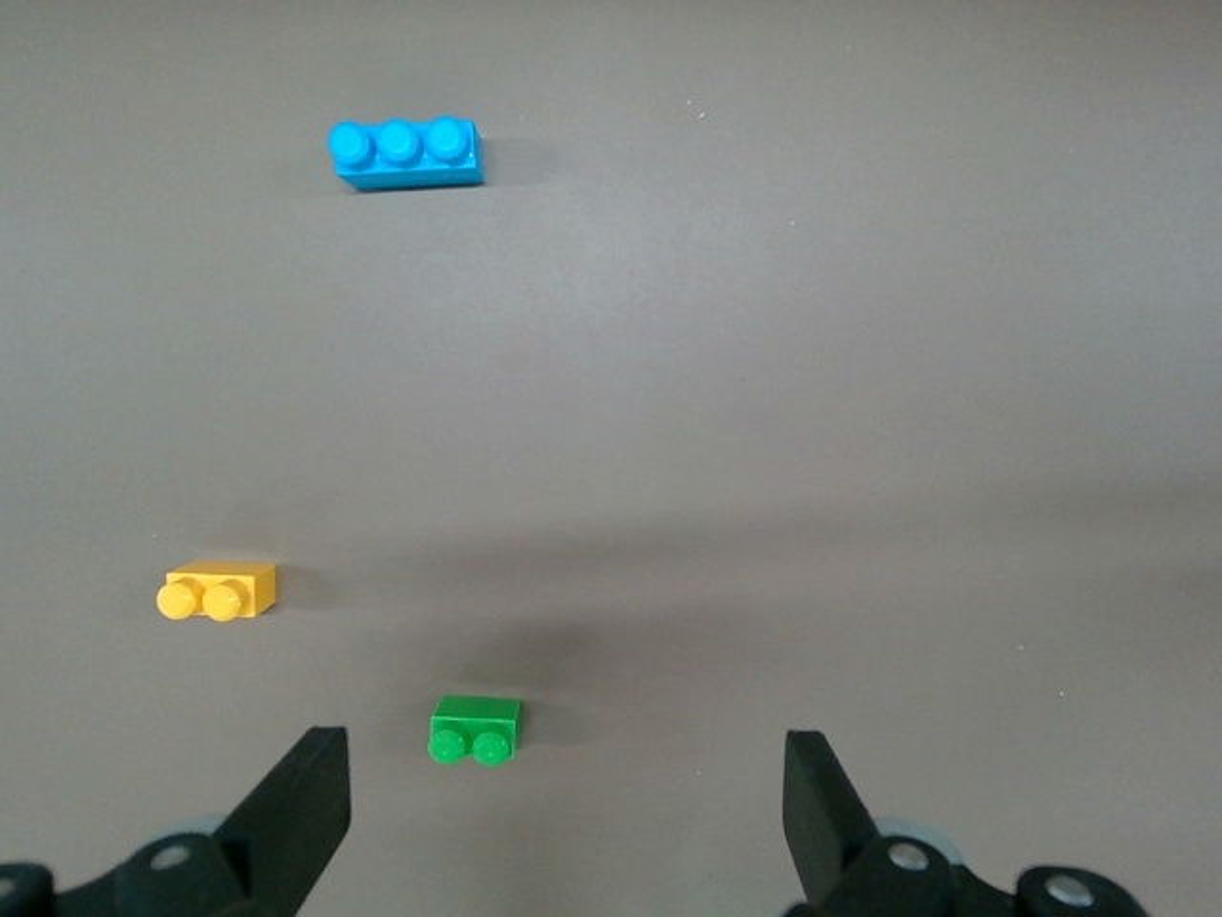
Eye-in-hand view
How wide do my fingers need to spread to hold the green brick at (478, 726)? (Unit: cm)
6.5 cm

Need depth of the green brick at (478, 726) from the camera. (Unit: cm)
54.2 cm

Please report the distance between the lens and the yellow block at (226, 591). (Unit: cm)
51.5 cm

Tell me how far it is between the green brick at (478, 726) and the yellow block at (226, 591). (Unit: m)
0.203 m

